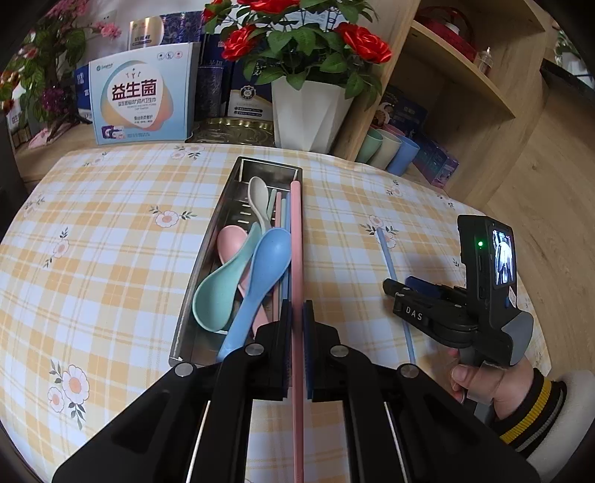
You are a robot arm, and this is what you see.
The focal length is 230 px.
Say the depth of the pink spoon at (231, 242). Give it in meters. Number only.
0.232
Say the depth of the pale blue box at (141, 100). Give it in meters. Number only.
0.335
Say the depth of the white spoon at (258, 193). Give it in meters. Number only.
0.301
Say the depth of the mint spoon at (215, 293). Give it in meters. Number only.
0.186
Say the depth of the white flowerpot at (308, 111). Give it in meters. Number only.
0.358
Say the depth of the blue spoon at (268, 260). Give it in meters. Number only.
0.221
